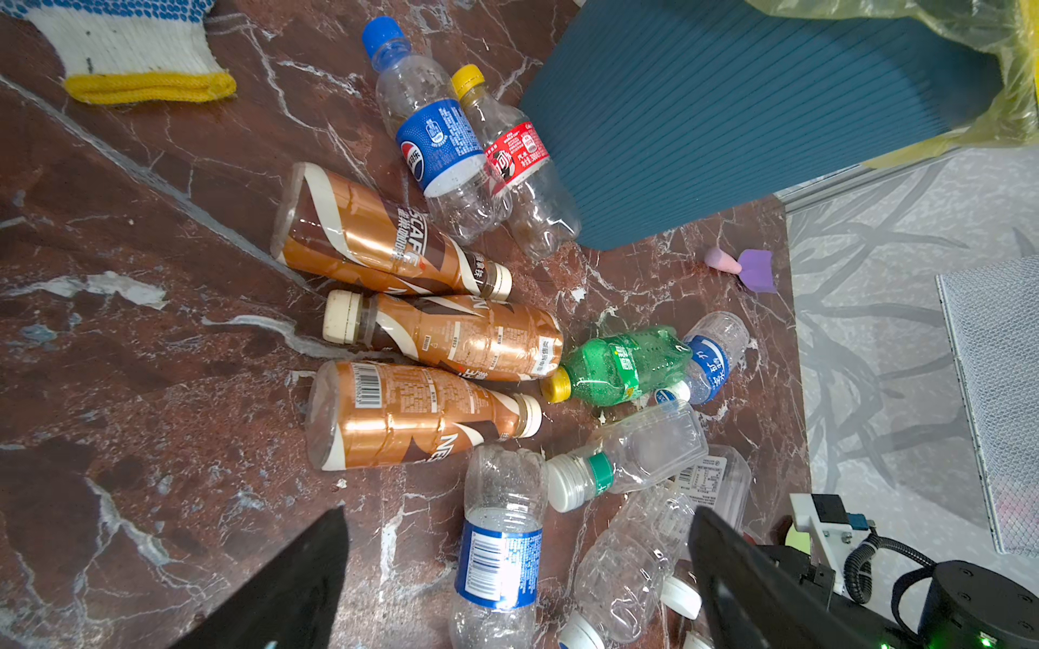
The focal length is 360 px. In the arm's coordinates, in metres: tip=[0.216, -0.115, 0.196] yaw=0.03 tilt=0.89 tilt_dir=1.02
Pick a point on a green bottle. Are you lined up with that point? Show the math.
Green bottle: at (622, 366)
Where the gripper would land if it went straight down: (372, 472)
Error right in the image ≈ 0.210 m
Error up in the image ≈ 0.071 m
Image right, in the arm's axes = (cos(yaw), sin(yaw)) = (cos(0.03), sin(0.03)) = (1.000, 0.030)
Image up, in the arm's axes = (-sin(yaw), cos(yaw)) = (-0.030, 1.000)
Move = error right * image right + error up * image up = 0.210 * (1.000, 0.030) + 0.071 * (-0.030, 1.000) = (0.208, 0.077) m
New position = tip + move = (0.216, -0.115) + (0.208, 0.077) = (0.424, -0.038) m
Distance to move = sqrt(0.208^2 + 0.077^2) = 0.222 m
Lined up (within 0.02 m)? 0.222 >= 0.02, so no
